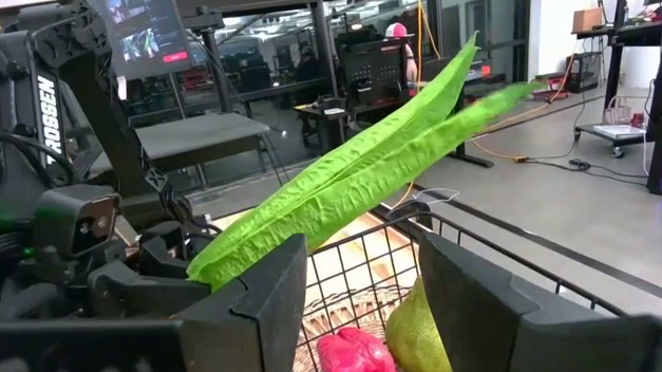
Input: Guess how far the yellow-green fruit seen at (x=420, y=330) is from the lens.
[1] 6.0 inches [2] 12.3 inches
Output: 2
Input: Guess how far the spot at pixel (x=65, y=31) is from the lens.
[1] 13.5 inches [2] 20.9 inches [3] 8.8 inches
Output: 1
Input: Guess how far the spot at pixel (x=314, y=273) is from the lens.
[1] 3.2 inches [2] 10.9 inches [3] 5.9 inches [4] 20.1 inches
Output: 4
Input: Guess how far the spot at pixel (x=139, y=25) is from the lens.
[1] 18.0 inches [2] 36.0 inches [3] 72.1 inches
Output: 2
Input: Guess how far the spot at pixel (x=97, y=22) is from the lens.
[1] 5.5 inches [2] 15.3 inches [3] 9.2 inches
Output: 2
Input: Guess how far the spot at pixel (x=343, y=32) is from the lens.
[1] 99.1 inches [2] 197.4 inches [3] 139.8 inches
Output: 3
Input: Quick one: depth of the spot at pixel (x=526, y=26)?
[1] 803.1 inches [2] 169.8 inches [3] 369.3 inches
Output: 2
